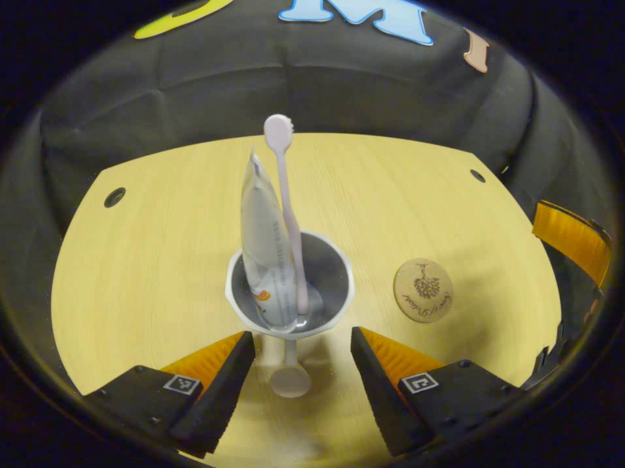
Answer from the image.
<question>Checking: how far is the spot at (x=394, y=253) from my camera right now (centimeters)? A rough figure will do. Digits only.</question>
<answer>25</answer>
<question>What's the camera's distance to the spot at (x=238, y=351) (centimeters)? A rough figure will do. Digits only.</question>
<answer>10</answer>
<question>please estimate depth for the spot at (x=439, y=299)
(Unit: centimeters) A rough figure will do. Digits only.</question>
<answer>22</answer>
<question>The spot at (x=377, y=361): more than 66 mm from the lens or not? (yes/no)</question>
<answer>Yes.</answer>
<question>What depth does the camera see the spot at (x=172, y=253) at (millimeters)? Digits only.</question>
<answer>222</answer>
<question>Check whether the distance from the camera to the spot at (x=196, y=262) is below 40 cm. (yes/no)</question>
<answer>Yes.</answer>
